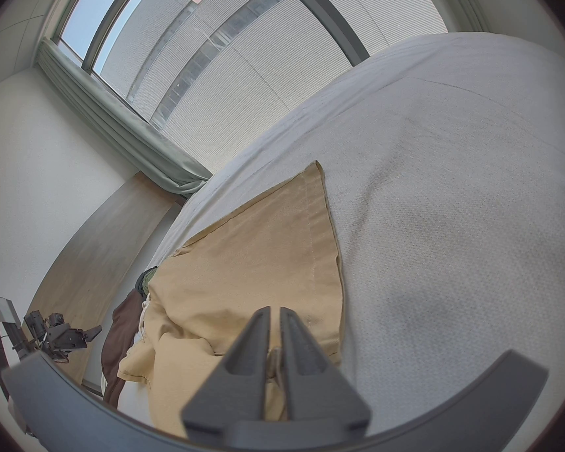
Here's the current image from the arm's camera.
Seen from the camera, point <344, 317> lies at a depth of 4 inches.
In camera coordinates, point <426, 215> has a depth of 4 inches.
Of point <184, 173> and point <405, 203>, the one sitting further away is point <184, 173>.
